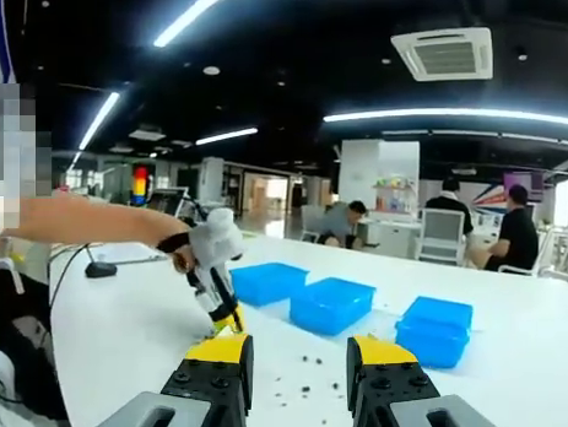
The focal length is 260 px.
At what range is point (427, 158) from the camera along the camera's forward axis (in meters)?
4.714

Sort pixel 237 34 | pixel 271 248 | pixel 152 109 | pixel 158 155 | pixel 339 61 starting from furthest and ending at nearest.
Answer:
pixel 158 155, pixel 152 109, pixel 339 61, pixel 237 34, pixel 271 248

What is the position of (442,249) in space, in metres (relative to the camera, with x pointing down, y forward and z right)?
(0.366, 2.252, 1.593)

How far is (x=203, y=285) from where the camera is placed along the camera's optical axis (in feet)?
1.150

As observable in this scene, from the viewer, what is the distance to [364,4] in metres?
1.604

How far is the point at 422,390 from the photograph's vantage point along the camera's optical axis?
0.060 metres

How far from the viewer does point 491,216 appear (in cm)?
390.1

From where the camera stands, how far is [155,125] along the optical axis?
4852mm

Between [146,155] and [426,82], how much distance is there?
5.521 metres

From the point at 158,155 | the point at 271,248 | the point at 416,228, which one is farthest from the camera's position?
the point at 158,155

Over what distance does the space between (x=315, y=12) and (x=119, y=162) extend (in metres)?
5.237

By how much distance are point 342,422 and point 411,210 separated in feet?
13.123

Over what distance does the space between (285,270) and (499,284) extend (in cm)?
74.5

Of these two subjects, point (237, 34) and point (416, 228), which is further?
point (416, 228)

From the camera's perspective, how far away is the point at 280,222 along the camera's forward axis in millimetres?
4634

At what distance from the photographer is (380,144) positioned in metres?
4.226

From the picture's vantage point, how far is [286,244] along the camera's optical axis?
4.283 feet

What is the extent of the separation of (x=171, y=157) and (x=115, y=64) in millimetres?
2711

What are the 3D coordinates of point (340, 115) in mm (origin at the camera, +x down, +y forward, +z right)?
(-1644, 4064, 932)

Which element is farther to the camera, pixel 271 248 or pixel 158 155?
pixel 158 155

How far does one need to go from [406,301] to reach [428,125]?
469.9 centimetres

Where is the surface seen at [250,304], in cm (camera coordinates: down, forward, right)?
(20.0, 54.1, -7.4)
